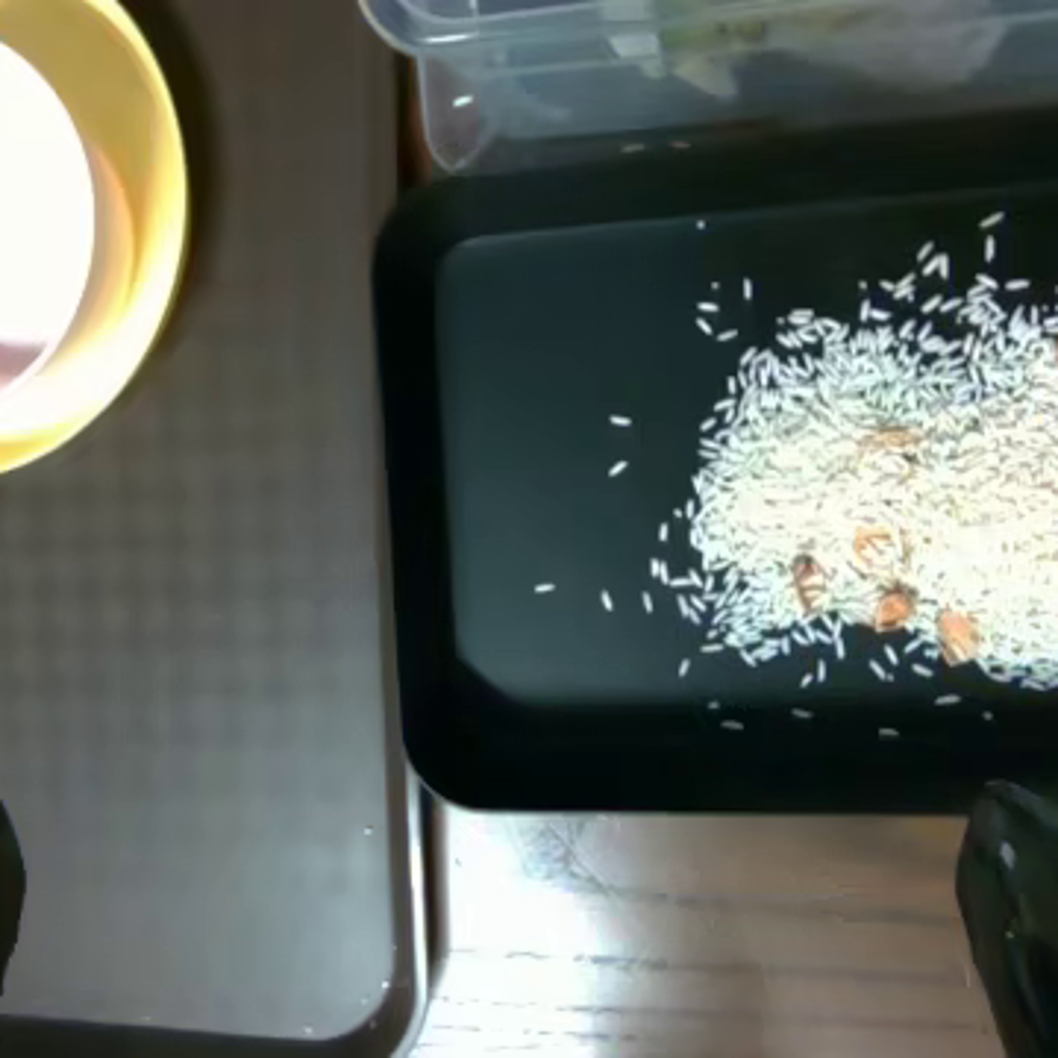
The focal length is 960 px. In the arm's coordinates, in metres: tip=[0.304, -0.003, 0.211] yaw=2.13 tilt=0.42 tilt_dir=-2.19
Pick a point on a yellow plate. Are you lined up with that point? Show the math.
Yellow plate: pixel (130, 104)
Where the gripper would land: (589, 604)
Offset right in the image: about -0.150 m
Offset up in the image: about 0.165 m
Image right, in the arm's axes = (cos(yaw), sin(yaw)) = (cos(2.13), sin(2.13)) = (-0.531, 0.848)
Image up, in the arm's axes = (-sin(yaw), cos(yaw)) = (-0.848, -0.531)
Move = offset right * image right + offset up * image up = -0.150 * (-0.531, 0.848) + 0.165 * (-0.848, -0.531) = (-0.060, -0.215) m
New position = tip + move = (0.304, -0.003) + (-0.060, -0.215) = (0.244, -0.218) m
Distance to move = sqrt((-0.060)^2 + (-0.215)^2) = 0.223 m
Lined up (within 0.02 m)? 0.223 >= 0.02, so no
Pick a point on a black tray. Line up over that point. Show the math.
Black tray: pixel (548, 268)
Where the gripper would land: (589, 604)
Offset right in the image: about -0.013 m
Offset up in the image: about 0.109 m
Image right, in the arm's axes = (cos(yaw), sin(yaw)) = (cos(2.13), sin(2.13)) = (-0.531, 0.848)
Image up, in the arm's axes = (-sin(yaw), cos(yaw)) = (-0.848, -0.531)
Move = offset right * image right + offset up * image up = -0.013 * (-0.531, 0.848) + 0.109 * (-0.848, -0.531) = (-0.086, -0.069) m
New position = tip + move = (0.304, -0.003) + (-0.086, -0.069) = (0.218, -0.072) m
Distance to move = sqrt((-0.086)^2 + (-0.069)^2) = 0.110 m
Already lined up (within 0.02 m)? 0.110 >= 0.02, so no
